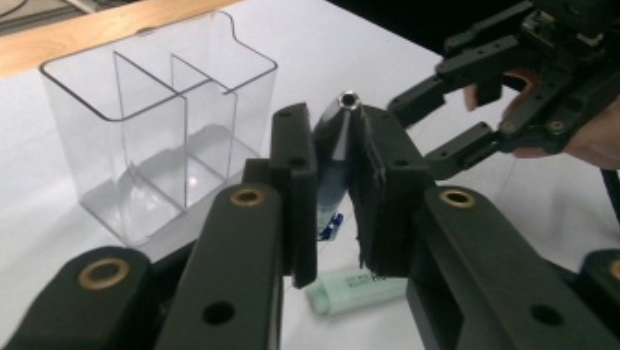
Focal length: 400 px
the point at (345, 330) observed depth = 23.9 centimeters
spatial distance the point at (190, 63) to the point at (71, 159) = 10.3 centimeters
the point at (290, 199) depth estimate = 8.6 centimeters
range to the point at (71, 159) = 22.9 centimeters
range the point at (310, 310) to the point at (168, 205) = 11.1 centimeters
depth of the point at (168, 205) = 25.5 centimeters
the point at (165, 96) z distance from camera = 21.7 centimeters
